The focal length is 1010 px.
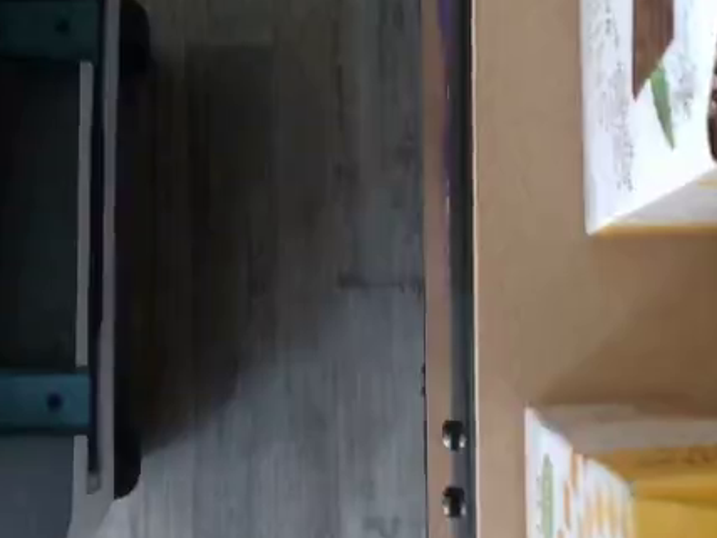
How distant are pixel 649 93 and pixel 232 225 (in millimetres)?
838

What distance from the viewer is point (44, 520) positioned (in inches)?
25.85

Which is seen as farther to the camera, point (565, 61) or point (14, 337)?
point (14, 337)

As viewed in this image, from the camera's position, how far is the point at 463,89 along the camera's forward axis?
28.9 cm

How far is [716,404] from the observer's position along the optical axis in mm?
258

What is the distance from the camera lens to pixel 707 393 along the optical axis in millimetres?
258

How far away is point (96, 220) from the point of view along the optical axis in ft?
2.29

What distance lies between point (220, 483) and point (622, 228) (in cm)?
79.5

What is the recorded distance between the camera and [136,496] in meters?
0.99

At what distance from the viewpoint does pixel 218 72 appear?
101.5 centimetres

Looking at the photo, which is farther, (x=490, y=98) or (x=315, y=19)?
(x=315, y=19)

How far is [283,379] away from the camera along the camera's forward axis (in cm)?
99.0

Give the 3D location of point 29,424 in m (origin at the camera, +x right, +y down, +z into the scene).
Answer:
(-0.201, 0.095, 0.636)

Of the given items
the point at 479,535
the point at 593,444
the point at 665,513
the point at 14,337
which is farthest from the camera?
the point at 14,337

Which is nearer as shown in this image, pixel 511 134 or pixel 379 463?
pixel 511 134

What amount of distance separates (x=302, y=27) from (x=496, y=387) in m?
0.81

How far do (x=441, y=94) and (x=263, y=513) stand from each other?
0.43 metres

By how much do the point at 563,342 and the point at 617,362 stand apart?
0.048ft

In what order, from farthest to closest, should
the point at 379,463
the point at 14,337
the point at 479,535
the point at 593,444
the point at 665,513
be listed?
1. the point at 379,463
2. the point at 14,337
3. the point at 479,535
4. the point at 593,444
5. the point at 665,513

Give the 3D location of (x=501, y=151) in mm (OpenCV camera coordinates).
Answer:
(38, -31, 266)

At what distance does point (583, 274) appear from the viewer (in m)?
0.26

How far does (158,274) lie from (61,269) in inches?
12.99

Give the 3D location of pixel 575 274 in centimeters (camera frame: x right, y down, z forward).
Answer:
(5.7, 0.1, 26.2)
